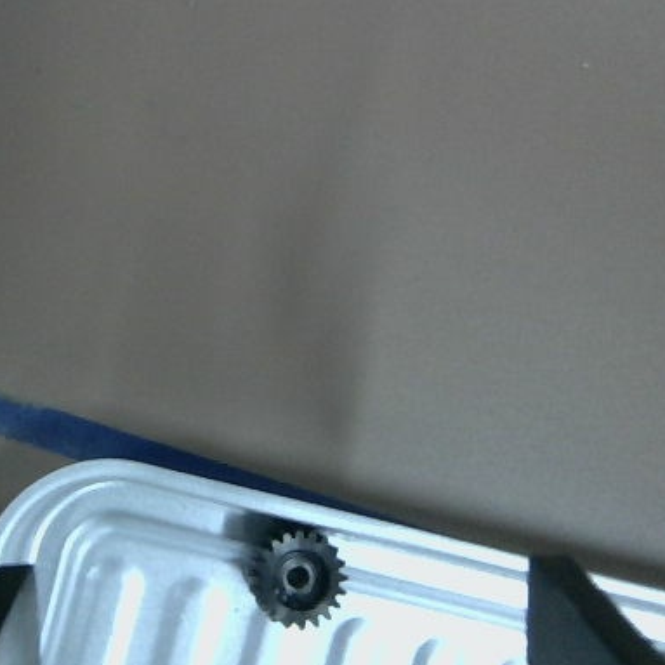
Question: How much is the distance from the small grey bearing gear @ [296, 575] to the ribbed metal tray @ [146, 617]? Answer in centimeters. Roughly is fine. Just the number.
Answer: 4

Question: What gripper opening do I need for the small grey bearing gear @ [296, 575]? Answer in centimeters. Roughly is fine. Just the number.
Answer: 2

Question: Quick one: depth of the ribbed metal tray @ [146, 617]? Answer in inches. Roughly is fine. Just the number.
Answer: 8

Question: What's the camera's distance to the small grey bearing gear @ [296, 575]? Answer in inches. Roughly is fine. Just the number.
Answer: 7

